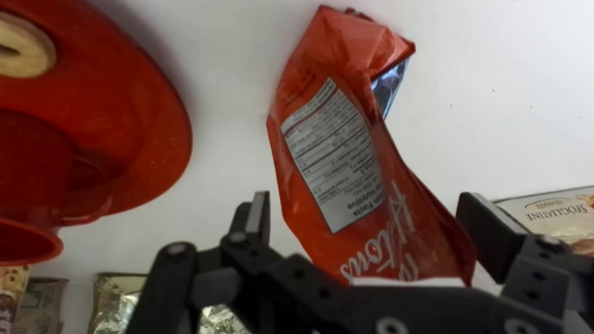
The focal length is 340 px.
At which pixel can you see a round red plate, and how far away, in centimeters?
[153, 135], 25.8 centimeters

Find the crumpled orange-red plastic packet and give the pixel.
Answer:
[329, 153]

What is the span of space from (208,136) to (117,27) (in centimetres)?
11.0

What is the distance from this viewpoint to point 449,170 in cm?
36.6

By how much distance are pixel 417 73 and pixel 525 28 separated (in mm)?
73

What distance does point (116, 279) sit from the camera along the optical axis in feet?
1.59

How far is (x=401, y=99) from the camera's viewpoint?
0.895 ft

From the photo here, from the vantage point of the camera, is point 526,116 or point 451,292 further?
point 526,116

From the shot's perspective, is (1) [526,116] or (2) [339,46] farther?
(1) [526,116]

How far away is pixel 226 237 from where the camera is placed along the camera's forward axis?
11.8 centimetres

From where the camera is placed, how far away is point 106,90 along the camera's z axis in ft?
0.74

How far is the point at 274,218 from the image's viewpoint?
1.359 feet

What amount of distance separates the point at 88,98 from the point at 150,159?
6.5 centimetres

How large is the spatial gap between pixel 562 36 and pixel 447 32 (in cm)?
8.9

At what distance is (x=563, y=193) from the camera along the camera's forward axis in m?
0.42

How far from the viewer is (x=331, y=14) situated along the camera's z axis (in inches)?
7.51

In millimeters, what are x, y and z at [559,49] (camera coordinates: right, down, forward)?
(192, -87, 250)

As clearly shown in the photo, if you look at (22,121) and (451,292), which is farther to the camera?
(22,121)

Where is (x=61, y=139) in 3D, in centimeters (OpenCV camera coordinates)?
(-17.5, -2.1, 25.2)
